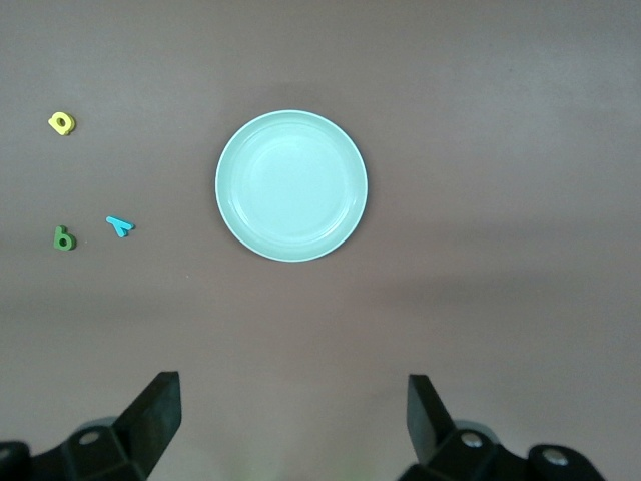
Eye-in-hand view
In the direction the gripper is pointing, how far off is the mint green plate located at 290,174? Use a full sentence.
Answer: The approach-axis offset between the TCP and the mint green plate located at 290,174 is 37.6 centimeters.
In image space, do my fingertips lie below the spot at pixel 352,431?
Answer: No.
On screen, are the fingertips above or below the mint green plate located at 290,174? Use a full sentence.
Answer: The fingertips appear below the mint green plate located at 290,174 in the 2D image.
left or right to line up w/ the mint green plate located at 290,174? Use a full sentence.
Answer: For alignment with the mint green plate located at 290,174, the direction of travel is left.
